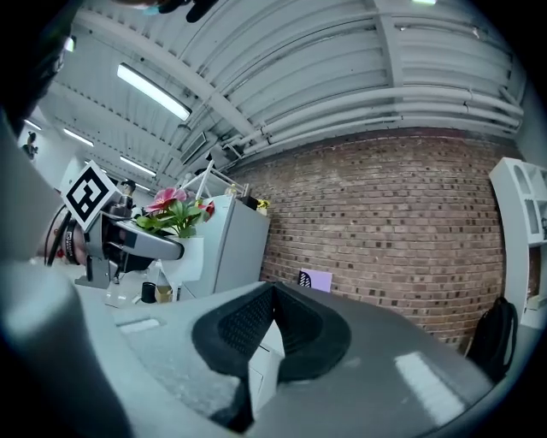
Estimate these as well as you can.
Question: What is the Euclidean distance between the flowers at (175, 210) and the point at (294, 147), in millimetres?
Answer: Approximately 1828mm

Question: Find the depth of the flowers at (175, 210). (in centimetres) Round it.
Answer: Approximately 15cm

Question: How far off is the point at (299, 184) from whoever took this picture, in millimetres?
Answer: Approximately 1403mm

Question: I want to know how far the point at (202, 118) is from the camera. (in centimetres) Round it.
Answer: Approximately 169cm

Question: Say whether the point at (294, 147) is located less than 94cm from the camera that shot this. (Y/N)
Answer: N

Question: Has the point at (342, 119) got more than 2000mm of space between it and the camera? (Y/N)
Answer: N

